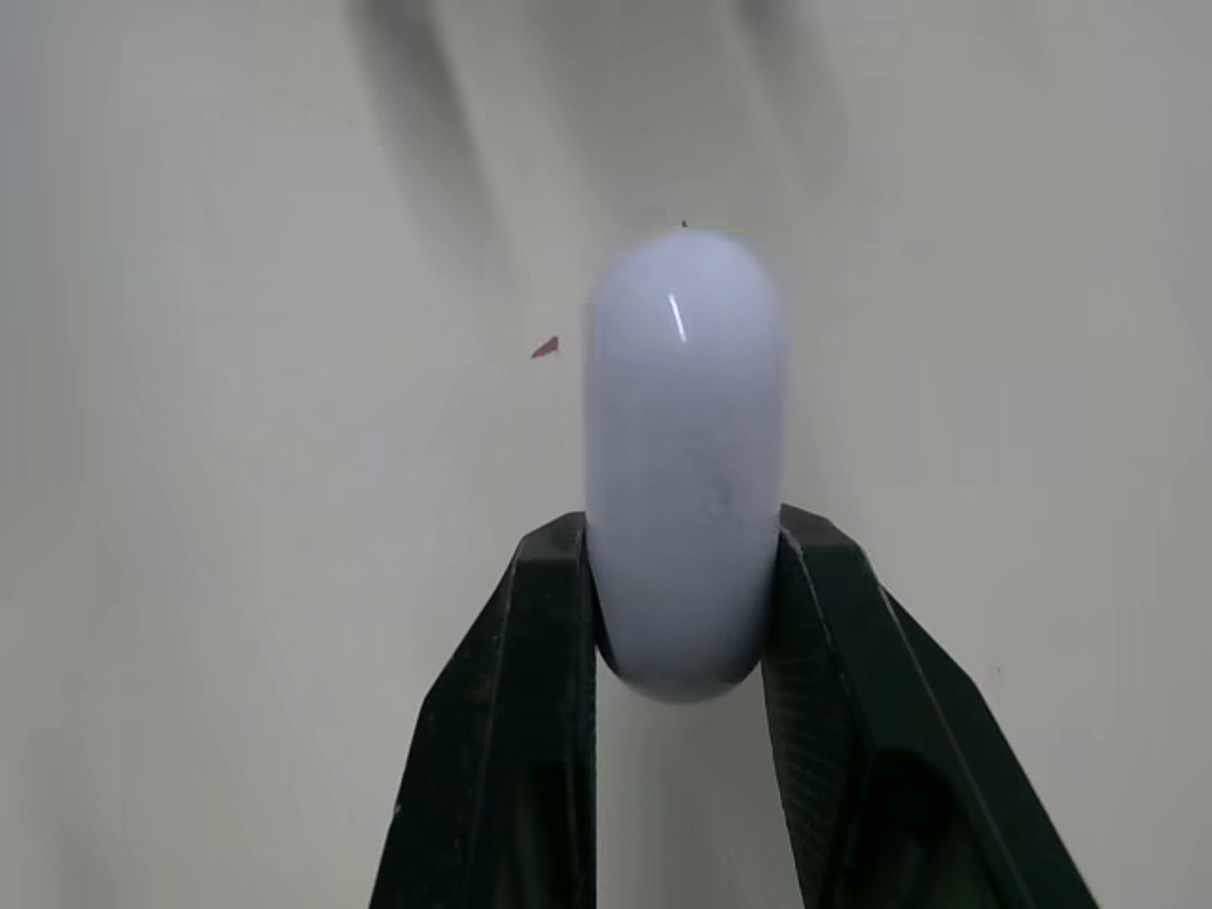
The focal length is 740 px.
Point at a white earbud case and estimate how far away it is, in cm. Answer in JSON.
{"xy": [682, 438], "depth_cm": 7.1}
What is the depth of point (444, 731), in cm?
6.4
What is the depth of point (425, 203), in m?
0.161
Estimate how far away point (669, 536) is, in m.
0.073
